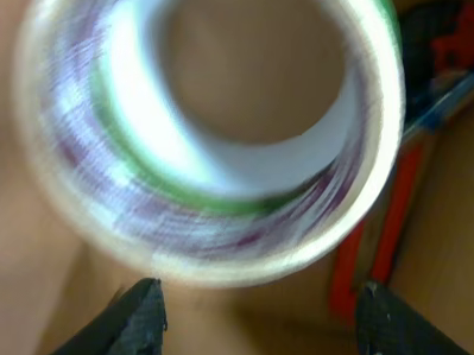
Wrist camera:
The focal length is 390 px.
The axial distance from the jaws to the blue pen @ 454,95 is 0.070 metres.
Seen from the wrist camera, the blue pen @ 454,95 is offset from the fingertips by 0.072 metres right.
